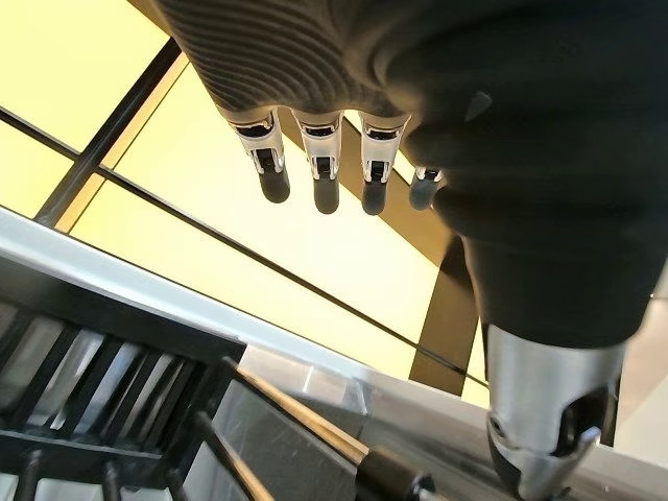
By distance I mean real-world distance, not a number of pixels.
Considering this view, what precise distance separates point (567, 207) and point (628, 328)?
31mm

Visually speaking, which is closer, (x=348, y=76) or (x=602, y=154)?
(x=602, y=154)

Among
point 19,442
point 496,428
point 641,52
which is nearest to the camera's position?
point 641,52

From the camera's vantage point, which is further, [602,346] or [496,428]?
[496,428]

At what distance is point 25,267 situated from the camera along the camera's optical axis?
234 mm

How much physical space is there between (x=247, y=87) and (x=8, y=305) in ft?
0.91

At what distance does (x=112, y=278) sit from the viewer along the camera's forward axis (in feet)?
0.98

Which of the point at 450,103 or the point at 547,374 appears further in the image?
the point at 547,374

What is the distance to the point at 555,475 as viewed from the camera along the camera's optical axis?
89mm

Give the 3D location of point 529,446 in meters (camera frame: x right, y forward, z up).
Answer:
(0.050, 0.087, -0.047)

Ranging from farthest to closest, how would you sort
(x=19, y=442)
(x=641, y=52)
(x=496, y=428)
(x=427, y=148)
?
(x=19, y=442), (x=496, y=428), (x=427, y=148), (x=641, y=52)

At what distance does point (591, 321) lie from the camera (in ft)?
0.21

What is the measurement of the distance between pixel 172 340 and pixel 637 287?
0.31 metres

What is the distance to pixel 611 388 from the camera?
0.07 m

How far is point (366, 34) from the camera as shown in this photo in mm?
54

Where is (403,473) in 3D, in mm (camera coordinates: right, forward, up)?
(17, 92, -57)

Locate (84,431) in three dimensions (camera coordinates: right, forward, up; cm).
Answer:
(-21.2, 26.9, -13.4)

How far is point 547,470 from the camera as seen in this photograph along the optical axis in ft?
0.29

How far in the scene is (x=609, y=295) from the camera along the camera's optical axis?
61 mm

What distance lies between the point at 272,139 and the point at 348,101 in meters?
0.06

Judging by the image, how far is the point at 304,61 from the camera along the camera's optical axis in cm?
6.6

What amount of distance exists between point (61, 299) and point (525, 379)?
1.016 ft

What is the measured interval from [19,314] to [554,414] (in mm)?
330
